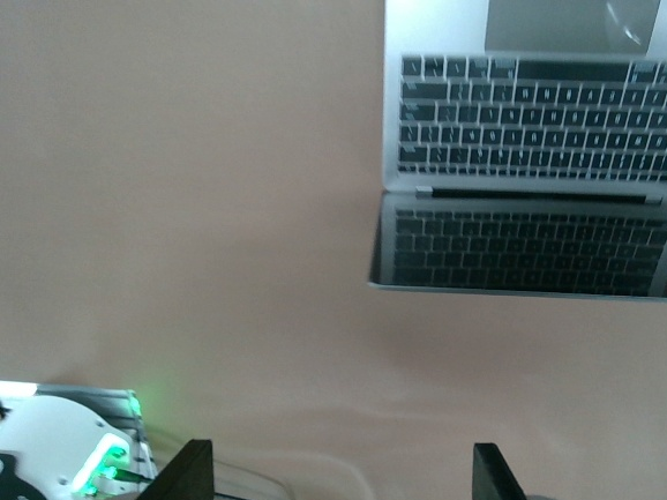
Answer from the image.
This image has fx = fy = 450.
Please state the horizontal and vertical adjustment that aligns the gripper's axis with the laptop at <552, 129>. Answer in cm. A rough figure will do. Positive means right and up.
+17, +18

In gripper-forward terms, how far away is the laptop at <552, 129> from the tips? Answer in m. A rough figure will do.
0.26

